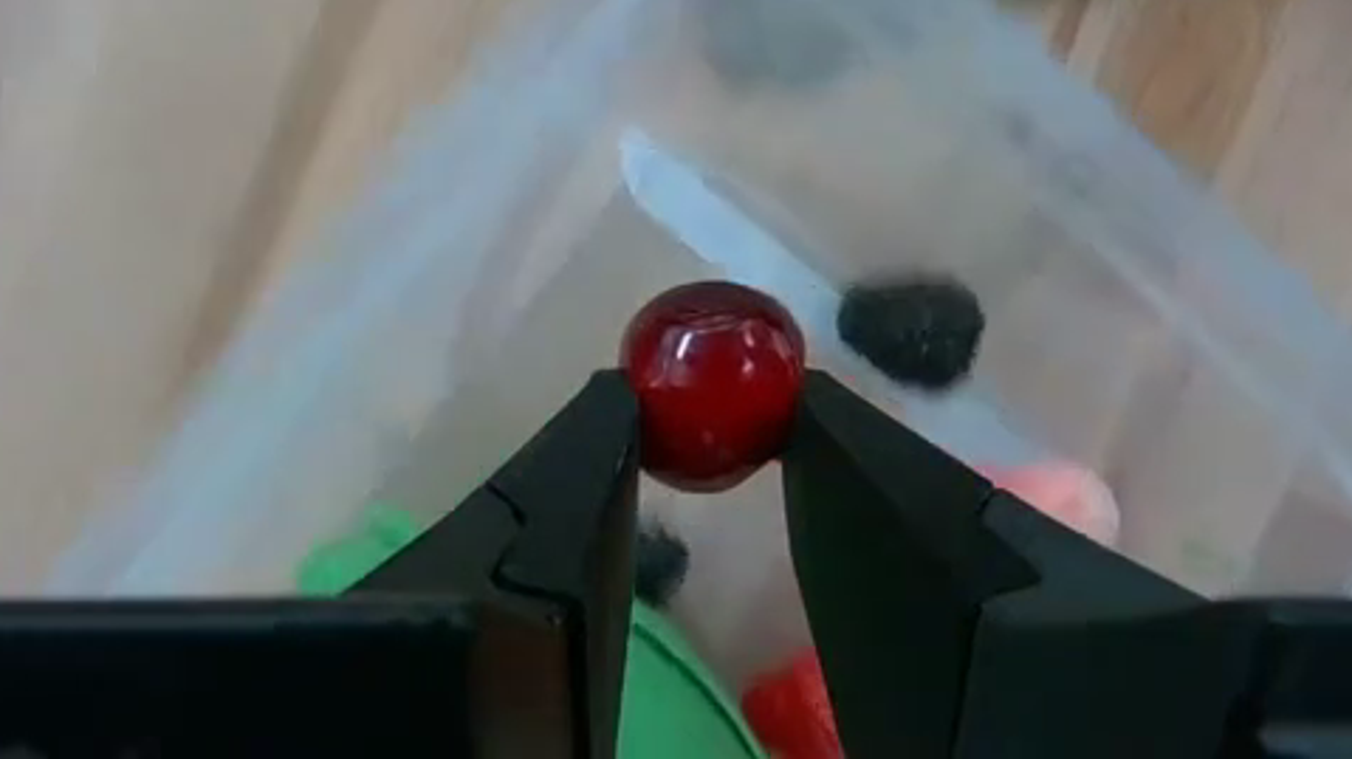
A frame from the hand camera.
Left/right direction to push the small red berry at pixel <715, 379> to the tupperware: right.
versus the small red berry at pixel <715, 379>, the dark berry at pixel <910, 331> in camera depth: farther
Pushing the small red berry at pixel <715, 379> to the tupperware moves it, in depth from the camera, farther
The way the tupperware must go, vertically in the frame, to land at the small red berry at pixel <715, 379> is down.
Sliding the dark berry at pixel <910, 331> over to the tupperware would move it in the image in this vertical direction: up.
